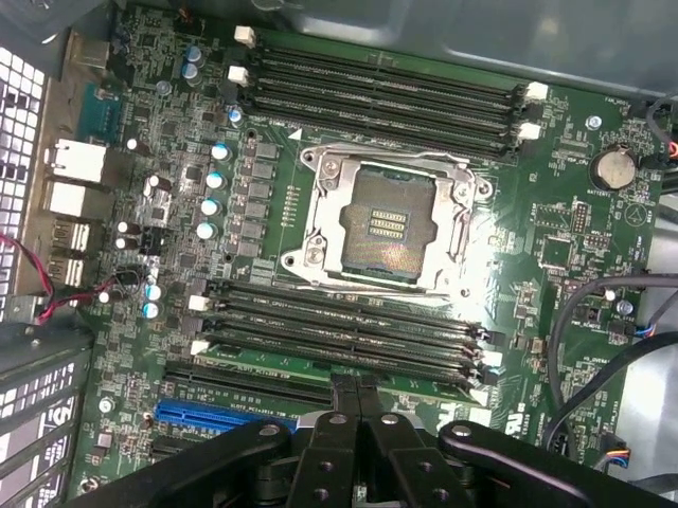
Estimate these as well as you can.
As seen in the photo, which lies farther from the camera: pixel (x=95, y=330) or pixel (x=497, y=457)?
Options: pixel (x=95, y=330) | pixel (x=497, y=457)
pixel (x=95, y=330)
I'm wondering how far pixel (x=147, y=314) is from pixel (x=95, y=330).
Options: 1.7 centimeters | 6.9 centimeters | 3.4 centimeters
3.4 centimeters
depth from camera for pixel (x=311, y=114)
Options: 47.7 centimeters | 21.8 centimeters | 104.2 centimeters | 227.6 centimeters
21.8 centimeters
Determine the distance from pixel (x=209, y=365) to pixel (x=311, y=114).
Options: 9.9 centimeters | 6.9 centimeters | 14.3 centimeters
14.3 centimeters
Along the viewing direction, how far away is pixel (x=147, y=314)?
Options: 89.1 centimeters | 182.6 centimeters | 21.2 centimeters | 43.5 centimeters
21.2 centimeters
